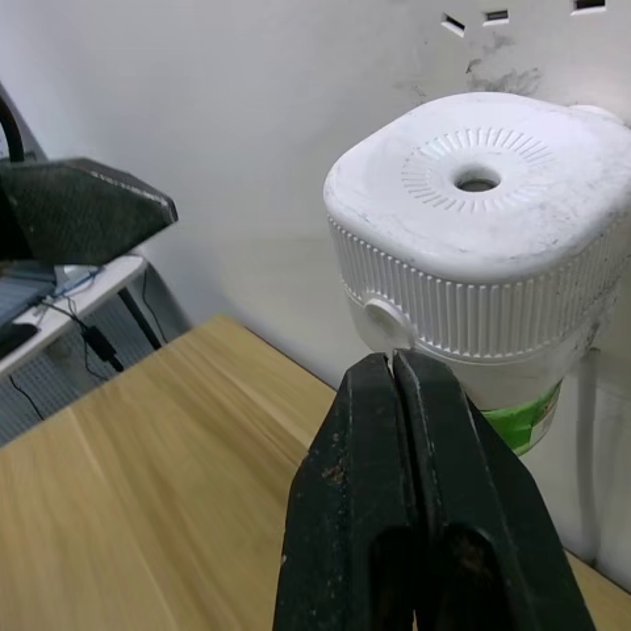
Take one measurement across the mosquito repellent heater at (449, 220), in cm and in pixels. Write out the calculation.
True size ≈ 6.2 cm
Endpoints: (339, 160), (609, 308)
Apparent size = sqrt((609 - 339)^2 + (308 - 160)^2) = 308 px
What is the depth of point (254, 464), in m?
0.39
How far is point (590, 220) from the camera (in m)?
0.08
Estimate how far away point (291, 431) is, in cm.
41.2
